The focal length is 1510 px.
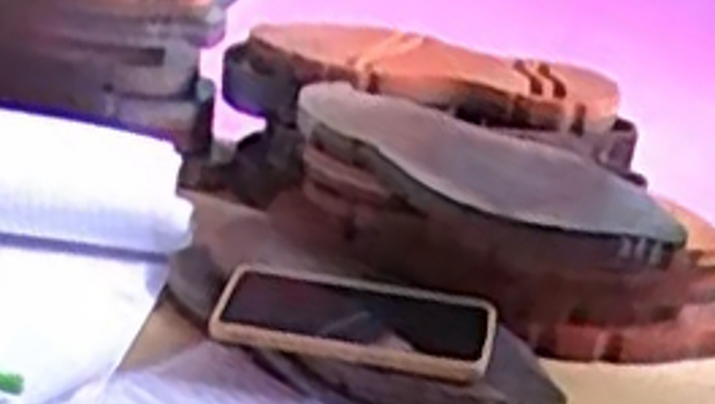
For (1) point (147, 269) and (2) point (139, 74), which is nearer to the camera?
(1) point (147, 269)

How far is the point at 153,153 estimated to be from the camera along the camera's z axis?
1058 mm

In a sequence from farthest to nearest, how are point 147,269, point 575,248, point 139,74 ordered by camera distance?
1. point 139,74
2. point 147,269
3. point 575,248

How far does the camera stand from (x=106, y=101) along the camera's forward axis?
1142mm

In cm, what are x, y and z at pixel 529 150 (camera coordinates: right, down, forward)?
(11.6, -3.5, 101.8)

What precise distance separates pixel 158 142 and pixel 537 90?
26.8 centimetres

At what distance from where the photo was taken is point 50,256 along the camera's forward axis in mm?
1009

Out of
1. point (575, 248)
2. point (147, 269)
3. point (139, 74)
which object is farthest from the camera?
point (139, 74)

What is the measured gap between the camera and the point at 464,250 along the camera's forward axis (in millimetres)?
991

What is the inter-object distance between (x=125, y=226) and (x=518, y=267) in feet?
0.871

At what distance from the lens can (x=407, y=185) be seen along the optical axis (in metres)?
0.971

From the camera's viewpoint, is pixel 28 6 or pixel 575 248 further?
pixel 28 6

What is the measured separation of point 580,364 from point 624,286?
0.251 feet

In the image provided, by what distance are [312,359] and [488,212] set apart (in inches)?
5.55

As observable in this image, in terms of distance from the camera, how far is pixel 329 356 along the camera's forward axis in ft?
2.959

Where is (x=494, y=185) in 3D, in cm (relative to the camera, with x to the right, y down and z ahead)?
(8.5, -1.0, 94.7)

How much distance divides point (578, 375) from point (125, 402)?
0.305 m

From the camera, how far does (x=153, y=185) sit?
1042 millimetres

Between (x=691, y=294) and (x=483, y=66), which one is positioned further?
(x=483, y=66)

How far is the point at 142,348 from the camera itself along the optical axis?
3.236ft

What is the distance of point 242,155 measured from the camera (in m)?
1.157

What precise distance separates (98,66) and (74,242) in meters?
0.162

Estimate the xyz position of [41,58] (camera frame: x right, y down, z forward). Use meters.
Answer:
(-0.234, -0.106, 1.119)
